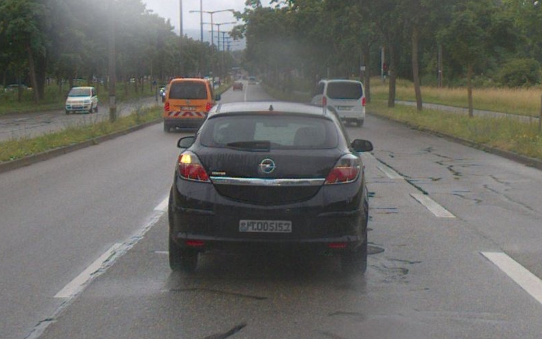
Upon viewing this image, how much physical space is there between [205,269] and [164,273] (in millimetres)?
362

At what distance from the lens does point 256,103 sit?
27.7ft

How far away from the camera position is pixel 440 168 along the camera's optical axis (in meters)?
22.2

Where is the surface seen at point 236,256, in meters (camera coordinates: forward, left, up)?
(8.34, 0.26, -0.63)

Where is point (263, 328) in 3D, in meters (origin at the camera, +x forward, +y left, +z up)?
(7.47, 0.05, -1.02)

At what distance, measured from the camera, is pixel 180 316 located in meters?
8.32

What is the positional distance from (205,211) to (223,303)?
0.71m

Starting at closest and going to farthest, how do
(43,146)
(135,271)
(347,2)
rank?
(135,271), (43,146), (347,2)

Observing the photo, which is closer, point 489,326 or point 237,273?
point 489,326

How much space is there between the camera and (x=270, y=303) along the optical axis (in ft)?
27.3

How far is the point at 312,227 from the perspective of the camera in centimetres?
835

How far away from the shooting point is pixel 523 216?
46.0ft

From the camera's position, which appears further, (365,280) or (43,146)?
(43,146)

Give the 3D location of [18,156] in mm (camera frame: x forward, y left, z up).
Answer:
(21707, 4920, 261)

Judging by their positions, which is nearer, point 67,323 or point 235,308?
point 67,323

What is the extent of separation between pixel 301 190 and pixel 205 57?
29.3 meters

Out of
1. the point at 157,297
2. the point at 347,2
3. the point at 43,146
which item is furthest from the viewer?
the point at 347,2

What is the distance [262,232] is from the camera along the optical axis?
8408 mm

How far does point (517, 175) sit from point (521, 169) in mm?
1580

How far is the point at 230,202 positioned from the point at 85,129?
2466 centimetres

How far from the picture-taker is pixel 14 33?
243 ft

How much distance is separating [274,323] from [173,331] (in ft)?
3.64

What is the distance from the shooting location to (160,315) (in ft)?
25.4
